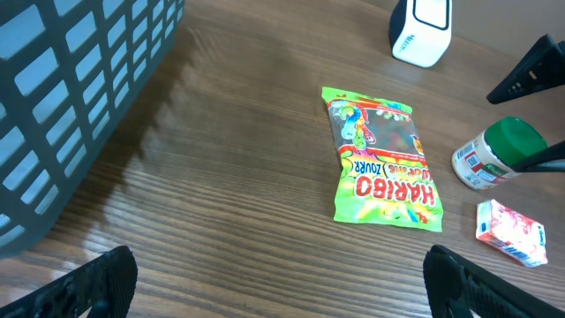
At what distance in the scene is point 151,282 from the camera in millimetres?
233

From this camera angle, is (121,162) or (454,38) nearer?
(121,162)

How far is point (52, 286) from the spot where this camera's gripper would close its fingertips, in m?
0.061

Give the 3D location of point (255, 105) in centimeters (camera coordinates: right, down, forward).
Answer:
(-3.5, -6.8, 36.4)

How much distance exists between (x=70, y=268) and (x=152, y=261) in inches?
2.35

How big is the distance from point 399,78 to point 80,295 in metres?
0.514

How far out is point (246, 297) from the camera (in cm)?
24.7

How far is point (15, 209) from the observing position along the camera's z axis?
17.2cm

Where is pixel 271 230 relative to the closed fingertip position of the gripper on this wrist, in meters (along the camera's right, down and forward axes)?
(-0.011, 0.037, 0.189)

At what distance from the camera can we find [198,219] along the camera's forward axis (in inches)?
10.64

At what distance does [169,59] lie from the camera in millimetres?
366

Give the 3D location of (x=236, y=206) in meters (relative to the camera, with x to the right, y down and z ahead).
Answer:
(-0.047, 0.047, 0.287)

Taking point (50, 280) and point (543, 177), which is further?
point (543, 177)

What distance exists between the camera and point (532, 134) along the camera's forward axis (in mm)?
329

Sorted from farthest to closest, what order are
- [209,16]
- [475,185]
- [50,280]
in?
[209,16]
[475,185]
[50,280]

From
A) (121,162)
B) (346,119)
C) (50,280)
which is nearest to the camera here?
(50,280)

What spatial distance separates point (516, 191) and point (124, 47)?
52.2 centimetres

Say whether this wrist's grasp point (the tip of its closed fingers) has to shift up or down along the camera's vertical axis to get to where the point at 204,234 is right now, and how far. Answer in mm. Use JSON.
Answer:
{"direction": "down", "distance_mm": 36}

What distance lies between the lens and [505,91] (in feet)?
1.077

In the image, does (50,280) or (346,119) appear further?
(346,119)

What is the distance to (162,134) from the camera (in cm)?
30.6

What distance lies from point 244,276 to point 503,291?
222 millimetres

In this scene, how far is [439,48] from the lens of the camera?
0.491 m

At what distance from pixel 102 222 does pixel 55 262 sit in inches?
1.67

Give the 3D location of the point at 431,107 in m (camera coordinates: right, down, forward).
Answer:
(0.243, -0.086, 0.468)

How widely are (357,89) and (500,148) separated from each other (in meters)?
0.201

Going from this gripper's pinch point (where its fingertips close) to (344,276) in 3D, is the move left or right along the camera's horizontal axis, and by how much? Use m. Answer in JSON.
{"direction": "right", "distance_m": 0.061}
